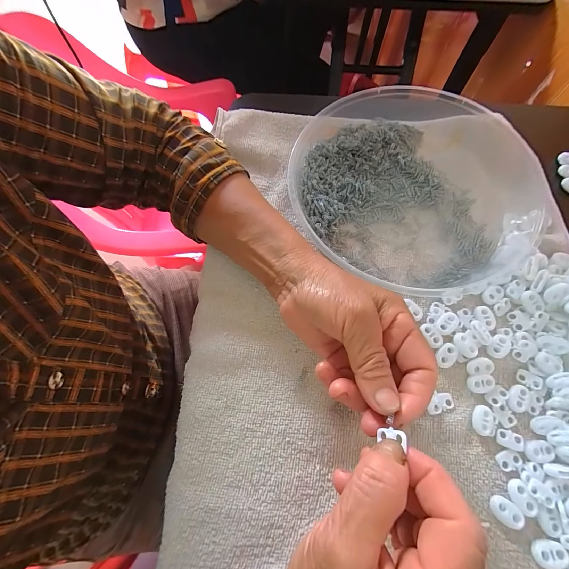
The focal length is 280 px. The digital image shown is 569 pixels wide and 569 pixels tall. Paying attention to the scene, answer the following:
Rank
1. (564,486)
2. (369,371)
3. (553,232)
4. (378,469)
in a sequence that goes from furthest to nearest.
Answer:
(553,232)
(564,486)
(369,371)
(378,469)

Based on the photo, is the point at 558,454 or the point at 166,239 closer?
the point at 558,454

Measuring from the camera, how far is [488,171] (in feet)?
0.987

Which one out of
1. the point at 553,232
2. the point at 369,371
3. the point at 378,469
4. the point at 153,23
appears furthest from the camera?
the point at 153,23

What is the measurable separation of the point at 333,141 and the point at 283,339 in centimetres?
21.8

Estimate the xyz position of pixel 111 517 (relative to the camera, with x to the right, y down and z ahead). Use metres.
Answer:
(-0.207, 0.278, 0.332)

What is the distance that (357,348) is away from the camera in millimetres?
166

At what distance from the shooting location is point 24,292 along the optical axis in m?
0.176

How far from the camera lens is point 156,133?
0.242 meters

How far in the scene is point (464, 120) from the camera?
1.025ft

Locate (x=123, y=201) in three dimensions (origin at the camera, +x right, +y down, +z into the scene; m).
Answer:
(-0.163, -0.084, 0.281)

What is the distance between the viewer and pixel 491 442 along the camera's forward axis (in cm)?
21.8

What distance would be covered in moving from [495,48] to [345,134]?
0.524 metres

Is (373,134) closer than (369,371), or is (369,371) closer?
(369,371)

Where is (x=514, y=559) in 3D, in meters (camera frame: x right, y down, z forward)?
(0.158, 0.189, 0.192)

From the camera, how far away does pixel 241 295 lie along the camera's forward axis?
0.854 feet

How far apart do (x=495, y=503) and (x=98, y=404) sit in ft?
1.020

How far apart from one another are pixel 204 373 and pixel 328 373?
0.109 m

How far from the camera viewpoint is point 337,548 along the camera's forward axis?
4.58 inches

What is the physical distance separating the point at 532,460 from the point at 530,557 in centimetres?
6.1

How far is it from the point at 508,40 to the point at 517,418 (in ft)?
2.278

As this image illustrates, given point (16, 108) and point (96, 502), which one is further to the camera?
point (96, 502)

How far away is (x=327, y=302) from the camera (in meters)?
0.177
